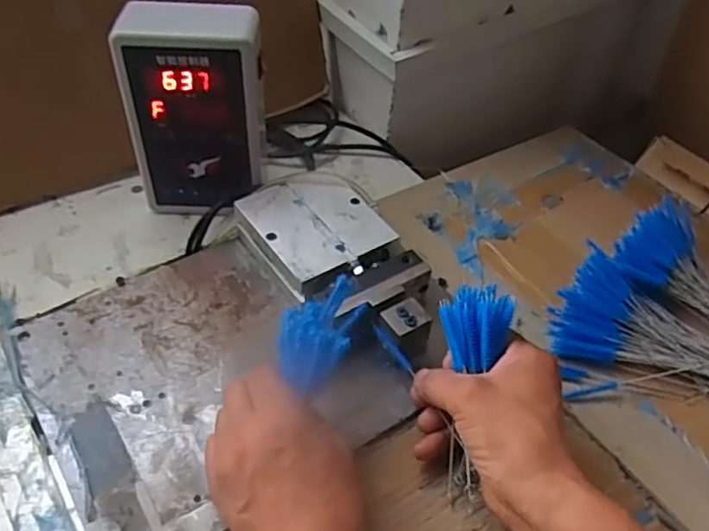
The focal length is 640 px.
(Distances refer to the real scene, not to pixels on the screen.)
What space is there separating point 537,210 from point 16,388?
48.2cm

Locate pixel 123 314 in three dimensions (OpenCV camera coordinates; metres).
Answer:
(-0.183, 0.039, 0.507)

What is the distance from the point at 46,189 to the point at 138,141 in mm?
122

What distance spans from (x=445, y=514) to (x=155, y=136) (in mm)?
376

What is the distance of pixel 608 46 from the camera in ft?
2.739

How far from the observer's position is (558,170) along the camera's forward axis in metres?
0.688

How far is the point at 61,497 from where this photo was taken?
0.410 meters

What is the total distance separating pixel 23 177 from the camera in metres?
0.584

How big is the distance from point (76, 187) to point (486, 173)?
0.411 m

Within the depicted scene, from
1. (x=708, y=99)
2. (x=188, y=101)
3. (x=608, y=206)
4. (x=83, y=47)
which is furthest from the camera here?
(x=708, y=99)

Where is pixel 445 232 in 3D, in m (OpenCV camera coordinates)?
(0.085, -0.031, 0.602)

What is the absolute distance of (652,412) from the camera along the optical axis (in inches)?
18.85

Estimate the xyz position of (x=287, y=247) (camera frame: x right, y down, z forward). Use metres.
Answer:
(-0.053, -0.014, 0.512)

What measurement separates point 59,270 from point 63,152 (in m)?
0.119

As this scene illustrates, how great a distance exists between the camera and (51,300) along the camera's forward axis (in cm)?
52.7

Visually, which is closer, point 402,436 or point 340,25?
point 402,436

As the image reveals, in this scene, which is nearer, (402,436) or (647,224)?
(402,436)

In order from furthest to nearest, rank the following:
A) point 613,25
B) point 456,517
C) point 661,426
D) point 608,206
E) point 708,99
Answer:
point 613,25
point 708,99
point 608,206
point 661,426
point 456,517

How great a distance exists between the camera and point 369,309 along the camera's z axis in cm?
47.8

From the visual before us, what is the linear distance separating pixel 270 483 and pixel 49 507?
16.1 cm

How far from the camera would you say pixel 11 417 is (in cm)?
45.3

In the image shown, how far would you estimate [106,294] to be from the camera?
1.718 ft

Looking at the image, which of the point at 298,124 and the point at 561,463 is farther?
the point at 298,124
